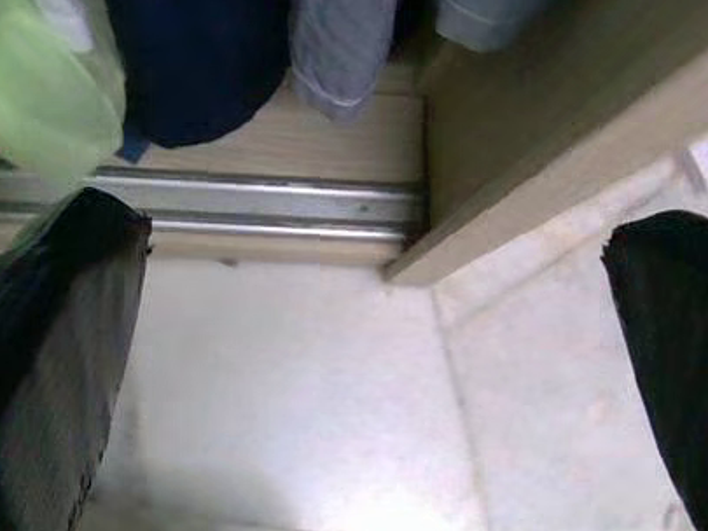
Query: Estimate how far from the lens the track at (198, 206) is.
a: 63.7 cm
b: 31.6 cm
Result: a: 63.7 cm
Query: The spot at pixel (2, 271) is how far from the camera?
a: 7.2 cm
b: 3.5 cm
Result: a: 7.2 cm
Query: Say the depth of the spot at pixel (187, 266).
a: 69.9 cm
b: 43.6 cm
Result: a: 69.9 cm
